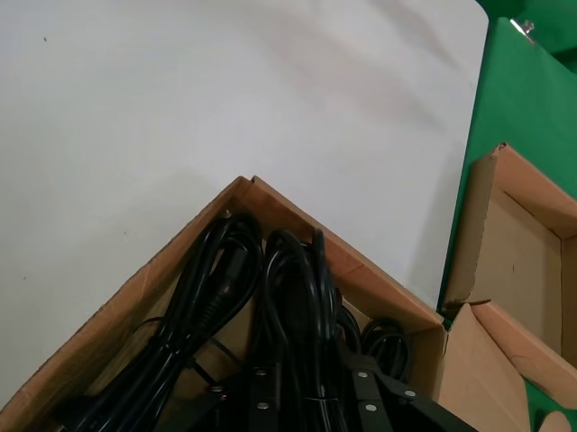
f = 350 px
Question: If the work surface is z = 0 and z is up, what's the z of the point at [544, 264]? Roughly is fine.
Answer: 0 centimeters.

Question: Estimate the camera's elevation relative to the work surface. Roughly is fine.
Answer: 25 centimeters.

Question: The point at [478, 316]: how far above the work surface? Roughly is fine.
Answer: 3 centimeters.

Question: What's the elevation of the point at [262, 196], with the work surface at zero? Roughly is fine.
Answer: 5 centimeters.

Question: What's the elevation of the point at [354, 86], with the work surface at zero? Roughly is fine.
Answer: 0 centimeters.

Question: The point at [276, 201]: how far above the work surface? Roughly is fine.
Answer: 5 centimeters.

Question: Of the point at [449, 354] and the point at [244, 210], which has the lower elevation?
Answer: The point at [244, 210].

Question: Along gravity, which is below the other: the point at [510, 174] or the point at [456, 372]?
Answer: The point at [510, 174].

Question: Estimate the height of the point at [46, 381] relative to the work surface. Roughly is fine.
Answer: 4 centimeters.

